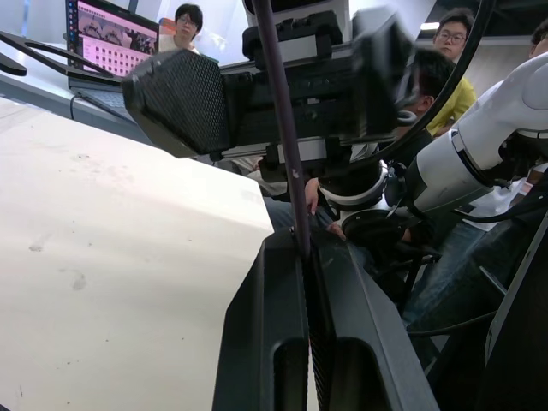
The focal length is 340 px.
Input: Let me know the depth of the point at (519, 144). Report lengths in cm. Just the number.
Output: 24.7
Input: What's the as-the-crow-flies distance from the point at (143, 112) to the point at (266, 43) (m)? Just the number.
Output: 0.042
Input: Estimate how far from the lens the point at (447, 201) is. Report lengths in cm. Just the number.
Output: 30.6
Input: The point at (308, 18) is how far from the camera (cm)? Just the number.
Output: 12.0
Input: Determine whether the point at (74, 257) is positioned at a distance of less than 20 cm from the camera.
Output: no
